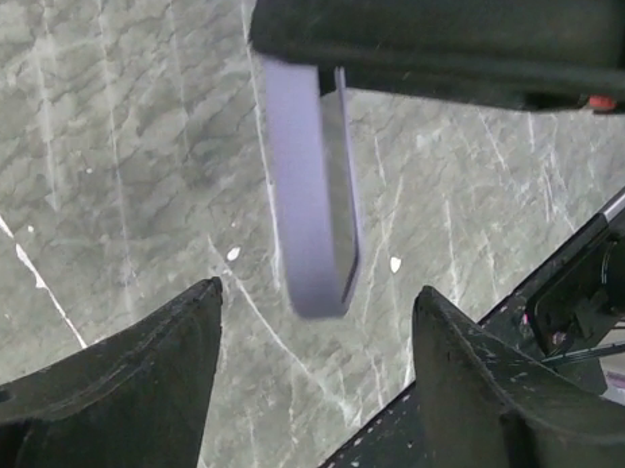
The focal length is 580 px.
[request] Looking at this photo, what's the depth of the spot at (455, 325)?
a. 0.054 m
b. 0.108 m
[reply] b
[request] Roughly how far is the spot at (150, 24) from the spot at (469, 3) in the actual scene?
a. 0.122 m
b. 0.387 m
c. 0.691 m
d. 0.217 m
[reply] d
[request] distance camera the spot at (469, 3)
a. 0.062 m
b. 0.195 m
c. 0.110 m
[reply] c
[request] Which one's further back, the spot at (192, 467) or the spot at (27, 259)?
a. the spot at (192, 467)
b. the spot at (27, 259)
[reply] b
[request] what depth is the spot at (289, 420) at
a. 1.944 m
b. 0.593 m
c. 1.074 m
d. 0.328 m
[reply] d
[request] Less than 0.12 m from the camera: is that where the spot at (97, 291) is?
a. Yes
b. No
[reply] b
